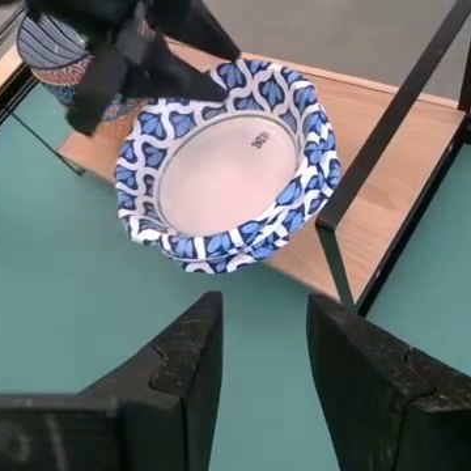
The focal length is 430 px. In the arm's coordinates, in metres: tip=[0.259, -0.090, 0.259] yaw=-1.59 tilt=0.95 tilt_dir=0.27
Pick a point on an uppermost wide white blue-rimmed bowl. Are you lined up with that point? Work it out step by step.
Uppermost wide white blue-rimmed bowl: pixel (271, 92)
Where the gripper would land if lowered straight down: (373, 428)
Error right in the image: about -0.027 m
Error up in the image: about 0.237 m
Image right, in the arm's axes = (cos(yaw), sin(yaw)) = (cos(-1.59), sin(-1.59)) = (-0.019, -1.000)
Image up, in the arm's axes = (-sin(yaw), cos(yaw)) = (1.000, -0.019)
Move = error right * image right + error up * image up = -0.027 * (-0.019, -1.000) + 0.237 * (1.000, -0.019) = (0.238, 0.022) m
Target = tip + move = (0.259, -0.090) + (0.238, 0.022) = (0.497, -0.068) m
Length of the move = sqrt(0.238^2 + 0.022^2) = 0.239 m
Lined up (within 0.02 m)? 0.239 >= 0.02, so no
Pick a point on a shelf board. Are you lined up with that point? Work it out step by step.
Shelf board: pixel (353, 97)
Where the gripper would land if lowered straight down: (373, 428)
Error right in the image: about 0.036 m (measured in the arm's xy plane; from this camera angle, the point appears left of the landing spot)
Error up in the image: about 0.287 m
Image right, in the arm's axes = (cos(yaw), sin(yaw)) = (cos(-1.59), sin(-1.59)) = (-0.019, -1.000)
Image up, in the arm's axes = (-sin(yaw), cos(yaw)) = (1.000, -0.019)
Move = error right * image right + error up * image up = 0.036 * (-0.019, -1.000) + 0.287 * (1.000, -0.019) = (0.286, -0.041) m
Target = tip + move = (0.259, -0.090) + (0.286, -0.041) = (0.545, -0.131) m
Length of the move = sqrt(0.286^2 + (-0.041)^2) = 0.289 m
Lined up (within 0.02 m)? 0.289 >= 0.02, so no
